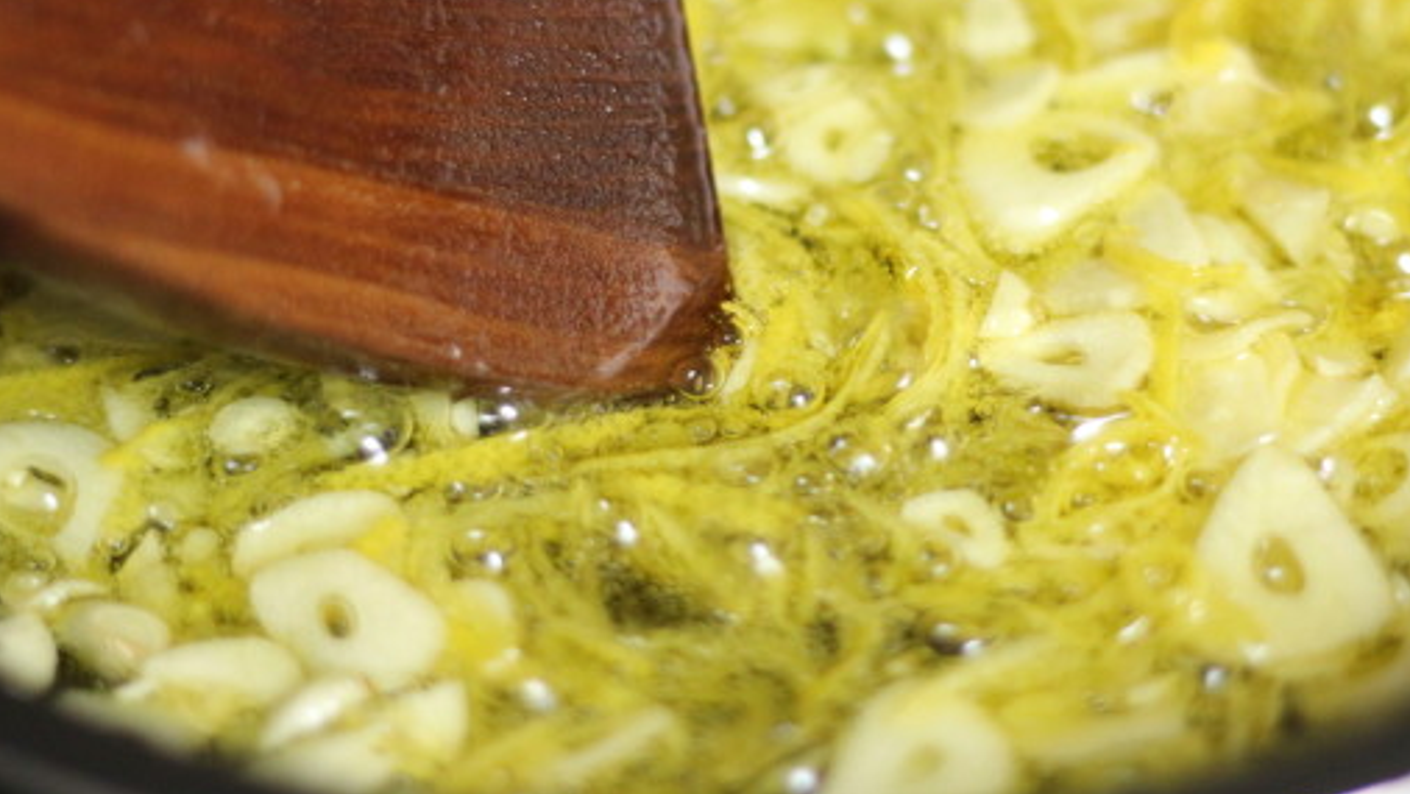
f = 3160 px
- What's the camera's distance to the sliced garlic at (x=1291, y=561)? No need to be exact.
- 8 inches
